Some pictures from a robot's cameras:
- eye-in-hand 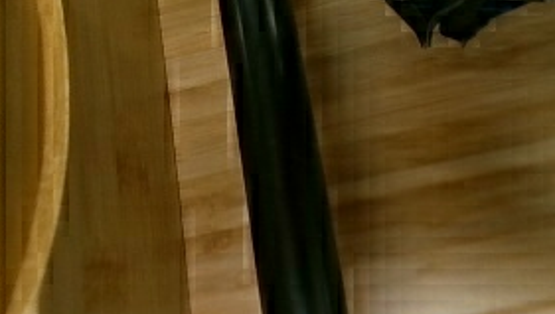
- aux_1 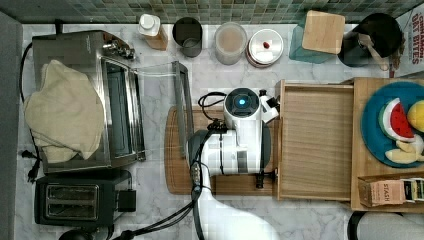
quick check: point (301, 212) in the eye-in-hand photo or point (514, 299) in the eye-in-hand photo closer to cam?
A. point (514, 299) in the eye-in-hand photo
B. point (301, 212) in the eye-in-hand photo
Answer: B. point (301, 212) in the eye-in-hand photo
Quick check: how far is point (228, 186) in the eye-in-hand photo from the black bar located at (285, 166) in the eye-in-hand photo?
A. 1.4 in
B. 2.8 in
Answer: B. 2.8 in
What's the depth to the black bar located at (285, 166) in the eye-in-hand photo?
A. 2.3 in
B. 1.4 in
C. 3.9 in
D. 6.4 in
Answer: D. 6.4 in
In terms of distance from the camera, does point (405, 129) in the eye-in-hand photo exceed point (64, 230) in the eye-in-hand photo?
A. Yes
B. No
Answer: A. Yes
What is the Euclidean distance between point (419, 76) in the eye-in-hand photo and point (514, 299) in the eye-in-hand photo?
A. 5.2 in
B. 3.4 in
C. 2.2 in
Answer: B. 3.4 in
